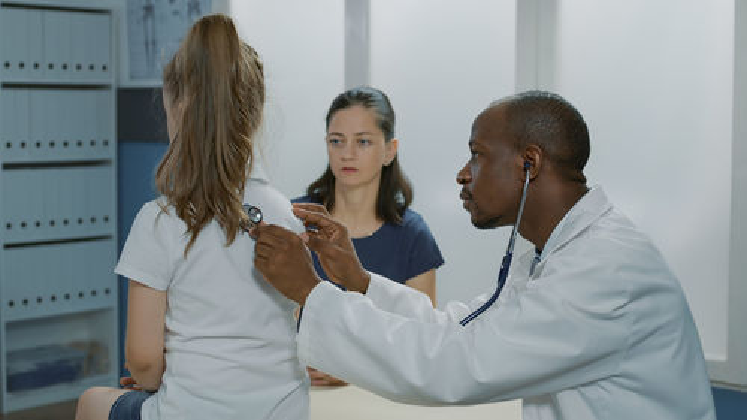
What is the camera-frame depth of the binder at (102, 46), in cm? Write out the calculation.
Edge pixels: (102, 14), (103, 78)
Actual size across the view ~ 25.9 cm
Size in pixels = sqrt((103 - 102)**2 + (78 - 14)**2) = 64 px
Focal length ~ 890 px
Distance from the camera = focal length * actual size / size in pixels = 890 * 25.9 / 64 = 360.2 cm
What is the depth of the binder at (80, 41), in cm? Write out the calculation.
Edge pixels: (80, 11), (80, 79)
Actual size across the view ~ 27.0 cm
Size in pixels = 79 - 11 = 68 px
Distance from the camera = focal length * actual size / size in pixels = 890 * 27.0 / 68 = 353.4 cm
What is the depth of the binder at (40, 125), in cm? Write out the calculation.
Edge pixels: (38, 90), (38, 153)
Actual size across the view ~ 24.5 cm
Size in pixels = 153 - 90 = 63 px
Distance from the camera = focal length * actual size / size in pixels = 890 * 24.5 / 63 = 346.1 cm
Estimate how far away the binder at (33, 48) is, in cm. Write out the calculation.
Edge pixels: (32, 9), (34, 77)
Actual size across the view ~ 26.2 cm
Size in pixels = sqrt((34 - 32)**2 + (77 - 9)**2) = 68 px
Distance from the camera = focal length * actual size / size in pixels = 890 * 26.2 / 68 = 342.9 cm
